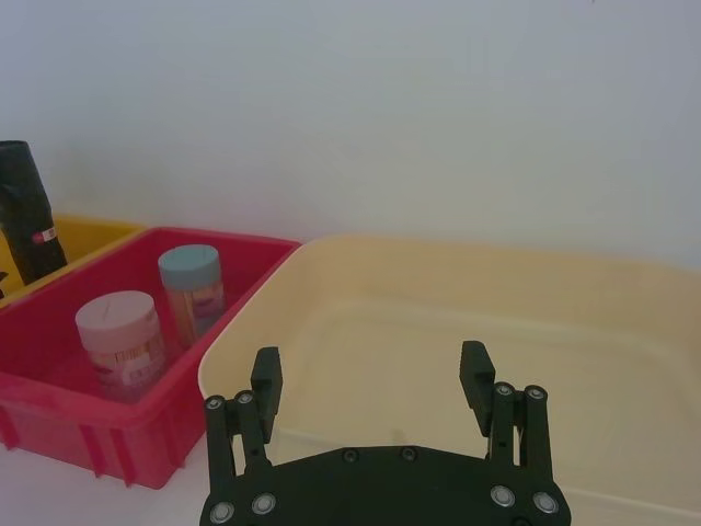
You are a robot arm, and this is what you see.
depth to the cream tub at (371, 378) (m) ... 0.357
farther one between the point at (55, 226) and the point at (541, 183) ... point at (55, 226)
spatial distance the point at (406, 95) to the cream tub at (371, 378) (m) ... 0.239
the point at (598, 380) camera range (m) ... 0.330
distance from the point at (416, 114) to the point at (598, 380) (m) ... 0.260
